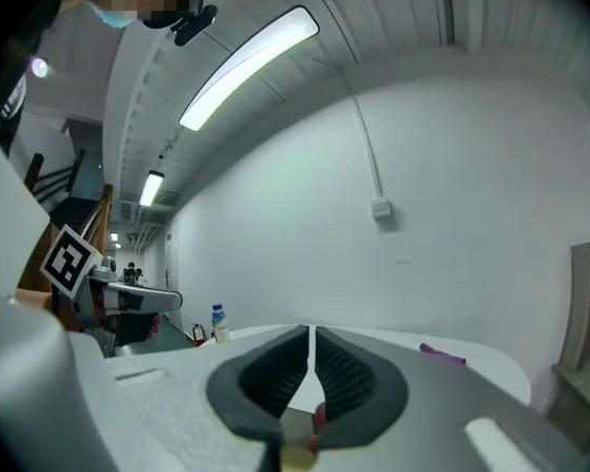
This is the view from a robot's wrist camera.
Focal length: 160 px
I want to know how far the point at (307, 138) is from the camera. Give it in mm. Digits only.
1039
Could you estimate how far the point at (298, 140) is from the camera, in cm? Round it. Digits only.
109
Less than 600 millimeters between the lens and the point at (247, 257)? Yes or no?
No.
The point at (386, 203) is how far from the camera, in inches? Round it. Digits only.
26
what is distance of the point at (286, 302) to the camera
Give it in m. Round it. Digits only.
1.01
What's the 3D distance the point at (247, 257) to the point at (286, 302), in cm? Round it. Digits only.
52
